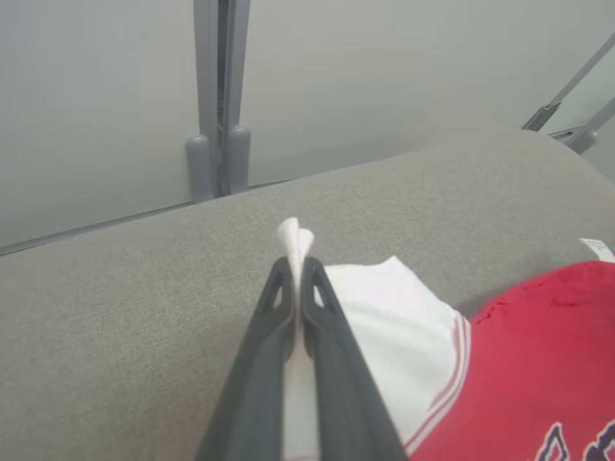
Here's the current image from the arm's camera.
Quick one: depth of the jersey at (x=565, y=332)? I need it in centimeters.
26.5 cm

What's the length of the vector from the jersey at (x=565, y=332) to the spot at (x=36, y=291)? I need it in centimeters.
42.4 cm

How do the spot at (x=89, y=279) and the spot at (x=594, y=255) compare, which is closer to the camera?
The spot at (x=89, y=279)

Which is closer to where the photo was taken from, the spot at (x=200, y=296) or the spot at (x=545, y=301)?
The spot at (x=200, y=296)

